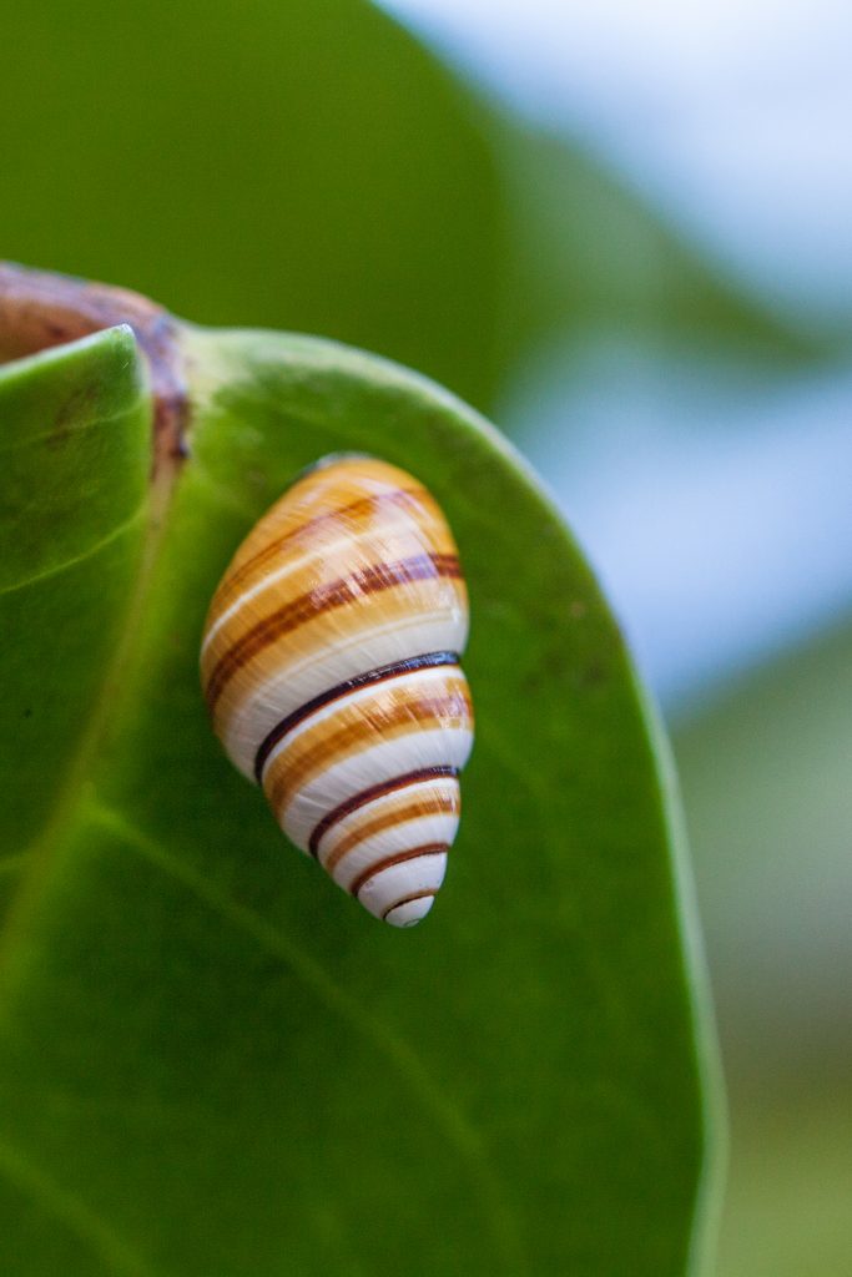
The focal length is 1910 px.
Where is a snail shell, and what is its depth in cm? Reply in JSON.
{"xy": [351, 679], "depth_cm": 9.4}
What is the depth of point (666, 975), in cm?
9.3
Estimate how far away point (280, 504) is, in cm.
9.0
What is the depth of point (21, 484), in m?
0.077
